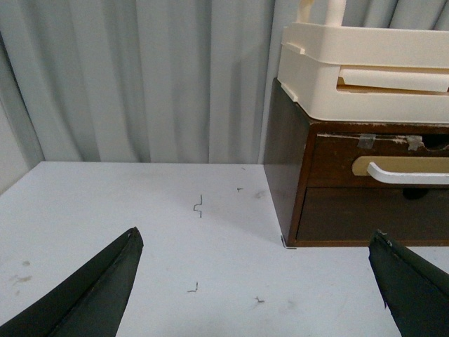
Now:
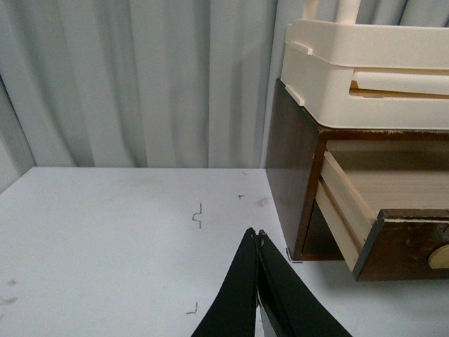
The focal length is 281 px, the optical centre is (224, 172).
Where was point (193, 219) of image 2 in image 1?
[194, 209]
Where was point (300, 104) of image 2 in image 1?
[294, 100]
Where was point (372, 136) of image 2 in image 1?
[358, 128]
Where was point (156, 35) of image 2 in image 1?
[161, 36]
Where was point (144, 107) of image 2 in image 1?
[149, 105]
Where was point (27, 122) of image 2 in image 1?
[38, 118]
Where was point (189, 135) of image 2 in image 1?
[190, 132]
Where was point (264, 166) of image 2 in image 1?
[262, 162]
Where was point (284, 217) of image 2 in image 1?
[280, 207]
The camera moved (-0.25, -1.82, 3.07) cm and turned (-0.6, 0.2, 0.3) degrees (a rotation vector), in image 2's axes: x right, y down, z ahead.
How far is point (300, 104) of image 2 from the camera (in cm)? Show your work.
Match in image 1: (294, 100)
Lens distortion: small
Without the rotation = (294, 100) rotated by (0.6, -0.2, -0.3) degrees = (293, 97)
Disparity in x = 293 - 300 = -7 px, too small to triangulate
Depth by eye ~ 38.2 cm
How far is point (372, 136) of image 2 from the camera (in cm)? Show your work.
Match in image 1: (358, 128)
Lens distortion: small
Without the rotation = (358, 128) rotated by (0.6, -0.2, -0.3) degrees = (357, 124)
Disparity in x = 357 - 372 = -15 px
Pixels from centre = 357 - 224 = 133 px
Depth = (focal length * move right - pixels from centre * move ahead) / disparity = (281 * (-0.25) - 133 * 3.07) / (-15) = (-70.25 - 408.31) / (-15) = -478.56 / (-15) = 31.9 cm
